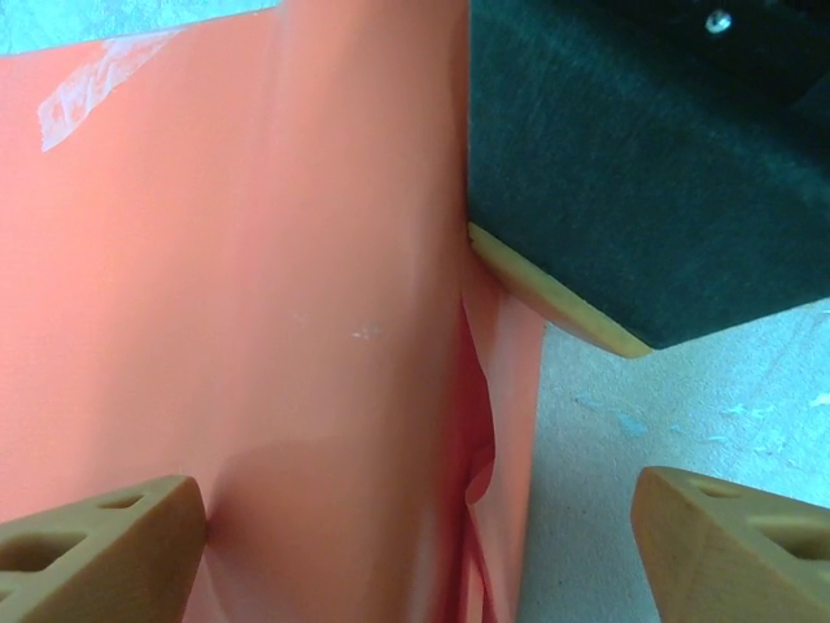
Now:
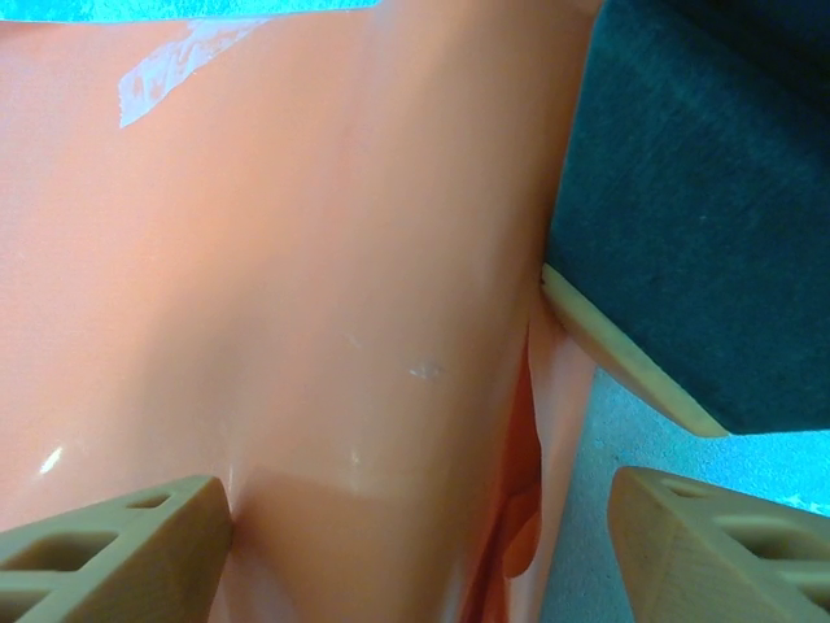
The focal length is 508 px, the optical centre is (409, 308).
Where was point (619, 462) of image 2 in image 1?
[579, 405]
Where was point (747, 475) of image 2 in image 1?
[694, 394]
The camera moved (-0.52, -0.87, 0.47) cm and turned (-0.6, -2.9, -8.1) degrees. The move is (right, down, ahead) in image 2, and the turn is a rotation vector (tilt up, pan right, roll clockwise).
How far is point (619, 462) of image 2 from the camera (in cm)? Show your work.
Match in image 1: (579, 405)
Lens distortion: small
Corrected for the turn = (579, 405) rotated by (0.6, 2.9, 8.1) degrees = (592, 426)
Parallax in y = 426 - 462 = -36 px
Pixels from centre = 426 - 308 = 118 px
Depth = (focal length * move down - pixels from centre * move ahead) / parallax = (508 * (-0.87) - 118 * 0.47) / (-36) = (-441.96 - 55.46) / (-36) = -497.42 / (-36) = 13.8 cm
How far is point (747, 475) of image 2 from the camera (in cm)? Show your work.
Match in image 1: (694, 394)
Lens distortion: small
Corrected for the turn = (694, 394) rotated by (0.6, 2.9, 8.1) degrees = (713, 433)
Parallax in y = 433 - 475 = -42 px
Pixels from centre = 433 - 308 = 125 px
Depth = (focal length * move down - pixels from centre * move ahead) / parallax = (508 * (-0.87) - 125 * 0.47) / (-42) = (-441.96 - 58.75) / (-42) = -500.71 / (-42) = 11.9 cm
